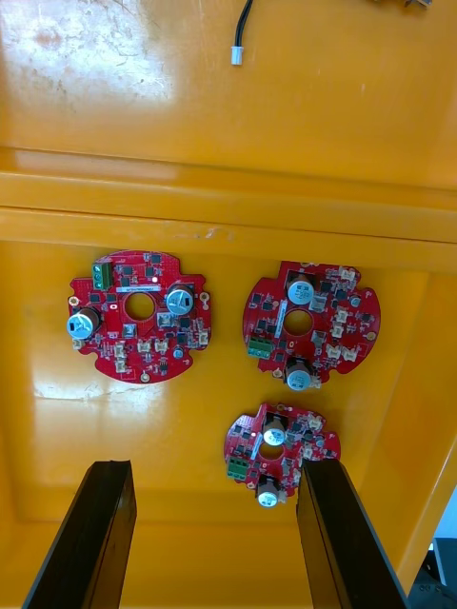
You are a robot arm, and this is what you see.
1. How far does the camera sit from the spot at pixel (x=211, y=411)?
28.8 cm.
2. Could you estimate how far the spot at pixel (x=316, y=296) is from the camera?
24.4 cm.
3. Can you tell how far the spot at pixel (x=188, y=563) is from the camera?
30.7 cm.
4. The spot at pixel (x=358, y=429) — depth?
30.3 cm.
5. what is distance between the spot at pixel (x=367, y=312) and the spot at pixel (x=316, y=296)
3.6 cm.
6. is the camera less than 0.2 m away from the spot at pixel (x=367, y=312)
No.
